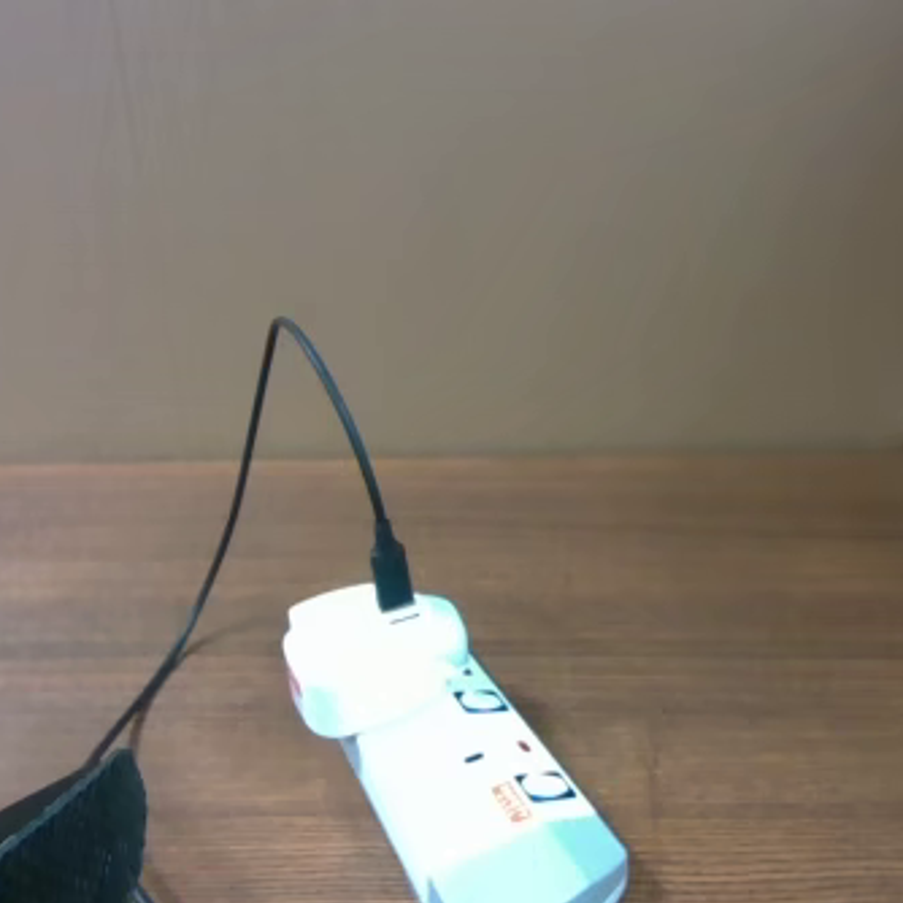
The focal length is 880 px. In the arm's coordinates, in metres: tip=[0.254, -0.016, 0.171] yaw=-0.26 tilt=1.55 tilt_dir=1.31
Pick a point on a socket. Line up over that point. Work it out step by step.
Socket: at (482, 796)
Spot straight below the gripper: below the image
Error right in the image: about -0.029 m
Error up in the image: about 0.161 m
Image right, in the arm's axes = (cos(yaw), sin(yaw)) = (cos(-0.26), sin(-0.26)) = (0.966, -0.257)
Image up, in the arm's axes = (-sin(yaw), cos(yaw)) = (0.257, 0.966)
Move = error right * image right + error up * image up = -0.029 * (0.966, -0.257) + 0.161 * (0.257, 0.966) = (0.013, 0.163) m
Goal = tip + move = (0.254, -0.016) + (0.013, 0.163) = (0.267, 0.147) m
Length of the move = sqrt(0.013^2 + 0.163^2) = 0.164 m
Lined up before moving (within 0.02 m)? 0.164 >= 0.02, so no
